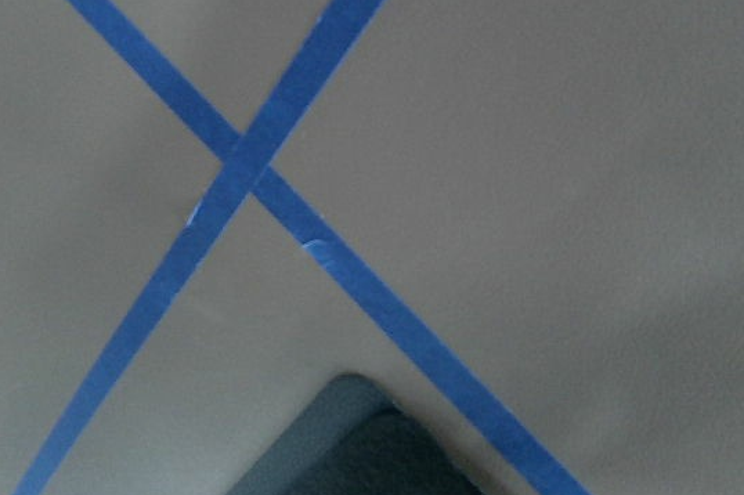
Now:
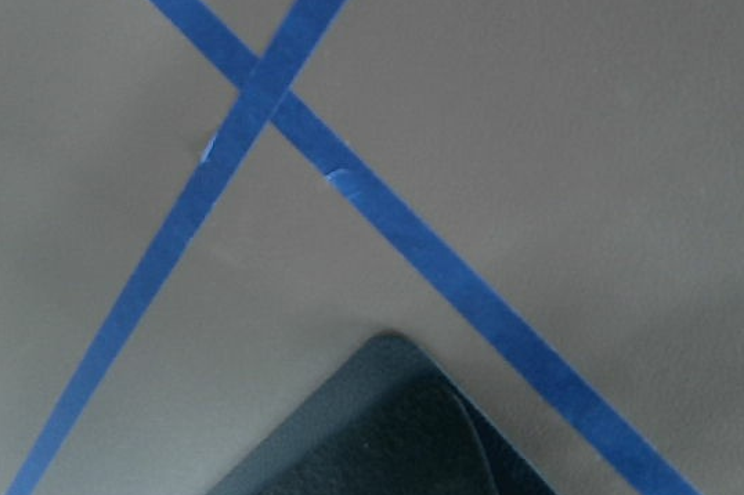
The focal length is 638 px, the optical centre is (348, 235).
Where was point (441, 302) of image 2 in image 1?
[408, 364]
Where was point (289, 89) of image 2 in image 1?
[269, 165]
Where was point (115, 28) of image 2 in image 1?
[106, 98]
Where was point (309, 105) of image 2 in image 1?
[287, 181]
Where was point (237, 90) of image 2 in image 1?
[220, 163]
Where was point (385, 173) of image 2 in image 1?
[356, 245]
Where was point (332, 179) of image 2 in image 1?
[309, 248]
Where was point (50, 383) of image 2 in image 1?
[38, 422]
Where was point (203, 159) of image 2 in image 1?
[189, 223]
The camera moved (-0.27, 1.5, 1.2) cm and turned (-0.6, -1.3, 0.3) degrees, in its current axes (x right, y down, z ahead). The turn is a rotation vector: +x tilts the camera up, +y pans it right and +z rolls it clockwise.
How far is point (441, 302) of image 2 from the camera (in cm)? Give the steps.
Same point in image 1: (408, 364)
Lens distortion: small
Corrected for the turn = (408, 364) rotated by (0.6, 1.3, -0.3) degrees = (423, 357)
Shift in y = 357 − 302 = 55 px
Pixels from centre = 357 − 235 = 122 px
Depth = (focal length × move down − pixels from centre × move ahead) ÷ shift = (638 × 1.5 − 122 × 1.2) ÷ 55 = (957 − 146.4) ÷ 55 = 810.6 ÷ 55 = 14.7 cm
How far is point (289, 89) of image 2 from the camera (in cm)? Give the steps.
Same point in image 1: (269, 165)
Lens distortion: small
Corrected for the turn = (269, 165) rotated by (0.6, 1.3, -0.3) degrees = (283, 159)
Shift in y = 159 − 89 = 70 px
Pixels from centre = 159 − 235 = -76 px
Depth = (focal length × move down − pixels from centre × move ahead) ÷ shift = (638 × 1.5 − (-76) × 1.2) ÷ 70 = (957 − (-91.2)) ÷ 70 = 1048.2 ÷ 70 = 15.0 cm
